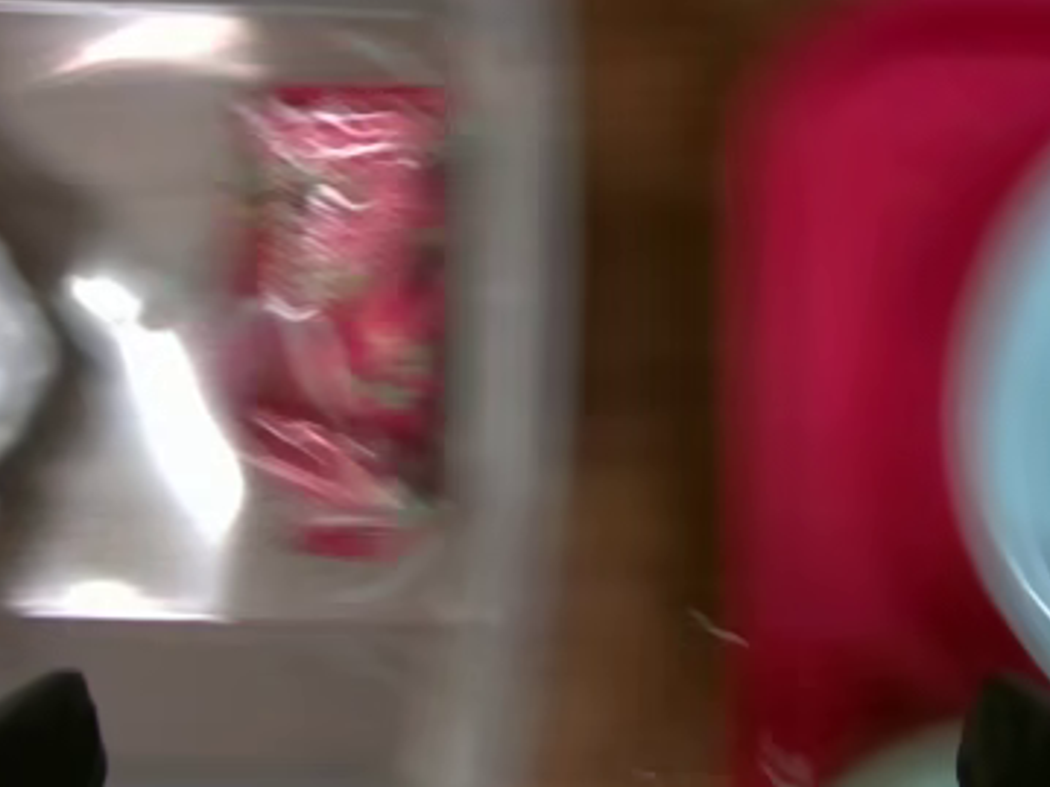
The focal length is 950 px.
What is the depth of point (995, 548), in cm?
23.2
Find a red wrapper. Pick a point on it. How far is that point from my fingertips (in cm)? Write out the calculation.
Where the fingertips would meet: at (530, 719), depth ≈ 9.5 cm
Red wrapper: at (340, 282), depth ≈ 20.9 cm
Ahead = object depth - fingertip depth = 20.9 - 9.5 = 11.4 cm
Right of the fingertips ≈ -4.3 cm
Down from the fingertips ≈ -5.6 cm
Total distance = sqrt(ahead^2 + right^2 + down^2) = sqrt(11.4^2 + (-4.3)^2 + (-5.6)^2) = 13.4 cm
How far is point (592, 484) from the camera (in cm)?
24.1
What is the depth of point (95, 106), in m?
0.235
